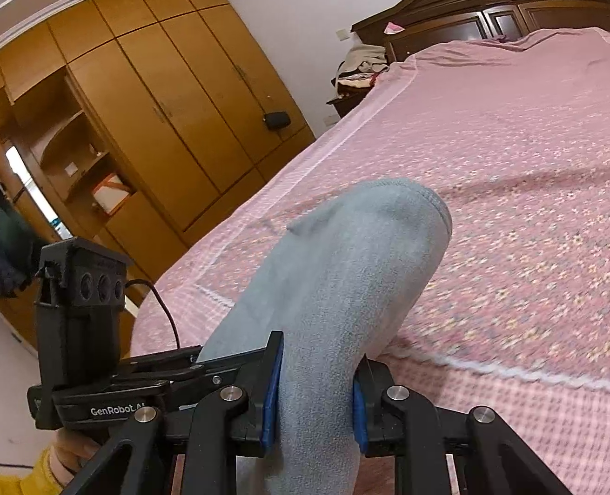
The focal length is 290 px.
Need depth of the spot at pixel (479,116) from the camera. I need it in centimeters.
49.0 centimeters.
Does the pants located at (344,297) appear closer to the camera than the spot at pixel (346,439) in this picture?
No.
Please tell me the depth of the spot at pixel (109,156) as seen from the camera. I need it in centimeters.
159.9 centimeters.
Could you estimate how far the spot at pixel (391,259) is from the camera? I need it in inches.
4.3 inches.
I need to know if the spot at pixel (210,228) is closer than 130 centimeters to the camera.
No.
